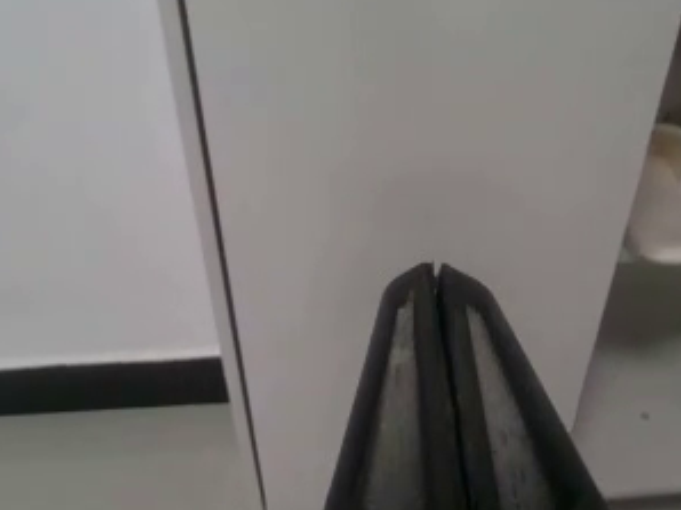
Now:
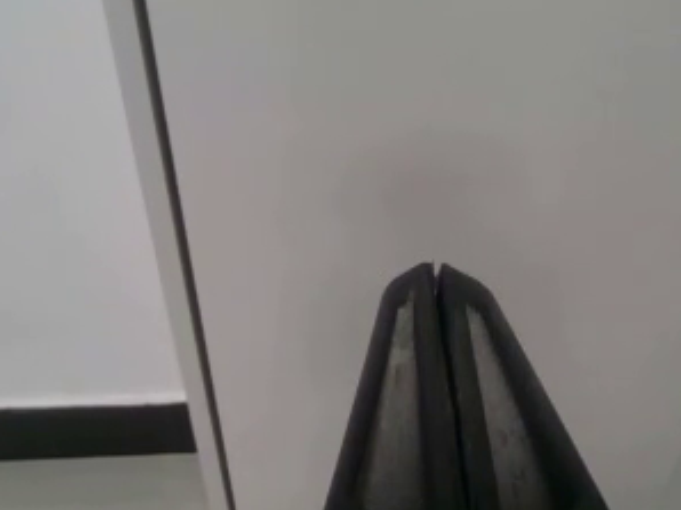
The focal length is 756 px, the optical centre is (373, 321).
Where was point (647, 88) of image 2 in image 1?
[532, 77]
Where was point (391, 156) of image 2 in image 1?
[363, 127]
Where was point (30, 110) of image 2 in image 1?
[80, 109]
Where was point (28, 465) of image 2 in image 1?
[69, 416]
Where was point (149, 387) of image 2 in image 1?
[181, 344]
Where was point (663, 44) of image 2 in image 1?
[539, 49]
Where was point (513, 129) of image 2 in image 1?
[443, 107]
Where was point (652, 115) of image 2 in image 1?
[537, 96]
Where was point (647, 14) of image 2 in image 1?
[526, 30]
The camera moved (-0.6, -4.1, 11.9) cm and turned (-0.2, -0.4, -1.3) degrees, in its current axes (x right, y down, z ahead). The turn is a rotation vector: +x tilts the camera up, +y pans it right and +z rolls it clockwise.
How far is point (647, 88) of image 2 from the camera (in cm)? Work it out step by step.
Same point in image 1: (532, 77)
Lens distortion: small
Corrected for the turn = (532, 77) rotated by (0.2, 0.4, 1.3) degrees = (543, 77)
Parallax in x = 543 - 647 = -104 px
Pixels from centre = 543 - 373 = 170 px
Depth = (focal length * move right - pixels from centre * move ahead) / parallax = (756 * (-0.6) - 170 * 11.9) / (-104) = (-453.6 - 2023) / (-104) = -2476.6 / (-104) = 23.8 cm
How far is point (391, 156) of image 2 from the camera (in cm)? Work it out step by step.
Same point in image 1: (363, 127)
Lens distortion: small
Corrected for the turn = (363, 127) rotated by (0.2, 0.4, 1.3) degrees = (373, 124)
Parallax in y = 124 - 156 = -32 px
Pixels from centre = 124 - 321 = -197 px
Depth = (focal length * move down - pixels from centre * move ahead) / parallax = (756 * (-4.1) - (-197) * 11.9) / (-32) = (-3099.6 - (-2344.3)) / (-32) = -755.3 / (-32) = 23.6 cm
